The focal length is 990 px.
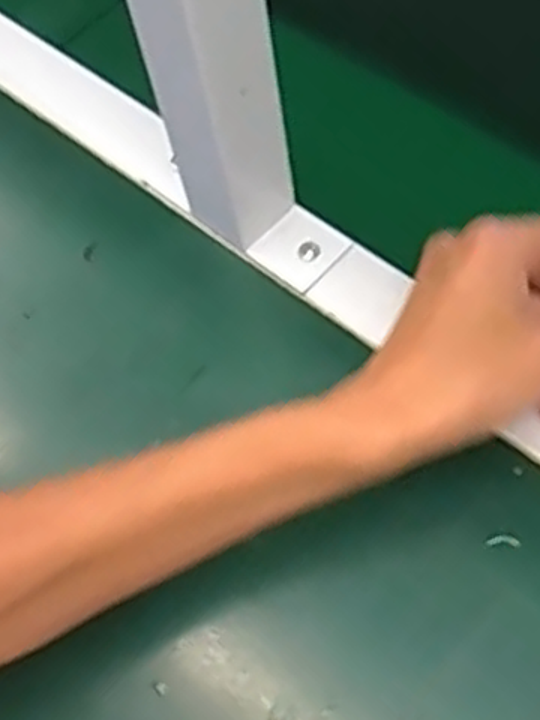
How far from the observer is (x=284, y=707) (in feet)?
1.31

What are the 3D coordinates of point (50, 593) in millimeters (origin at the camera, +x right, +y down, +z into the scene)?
(-82, 87, 362)

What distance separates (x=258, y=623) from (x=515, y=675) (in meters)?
0.10

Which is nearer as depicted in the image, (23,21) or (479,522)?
(479,522)

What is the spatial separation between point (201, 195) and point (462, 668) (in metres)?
0.25

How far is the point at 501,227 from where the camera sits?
403 mm

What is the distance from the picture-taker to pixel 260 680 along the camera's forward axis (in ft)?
1.33

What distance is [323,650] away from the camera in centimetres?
40.9

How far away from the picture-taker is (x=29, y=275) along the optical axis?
51.1 cm

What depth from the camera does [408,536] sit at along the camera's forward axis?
16.87 inches

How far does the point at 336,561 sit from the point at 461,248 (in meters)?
0.14

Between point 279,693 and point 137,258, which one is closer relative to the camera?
point 279,693

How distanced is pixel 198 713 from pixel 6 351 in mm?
207

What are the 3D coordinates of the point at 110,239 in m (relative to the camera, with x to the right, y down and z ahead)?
(-0.085, -0.064, 0.525)

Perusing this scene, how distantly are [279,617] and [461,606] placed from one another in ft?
0.25

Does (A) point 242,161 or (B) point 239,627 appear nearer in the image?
(B) point 239,627

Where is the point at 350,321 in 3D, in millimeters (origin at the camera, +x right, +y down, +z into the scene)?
(39, -18, 488)

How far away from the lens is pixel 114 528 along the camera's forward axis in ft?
1.18

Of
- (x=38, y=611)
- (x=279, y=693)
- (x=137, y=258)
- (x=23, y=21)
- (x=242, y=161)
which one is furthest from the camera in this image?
(x=23, y=21)

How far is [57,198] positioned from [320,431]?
23.2 centimetres

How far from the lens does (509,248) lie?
0.40 metres

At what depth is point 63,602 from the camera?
14.57 inches

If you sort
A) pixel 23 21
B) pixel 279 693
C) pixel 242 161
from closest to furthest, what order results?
pixel 279 693
pixel 242 161
pixel 23 21
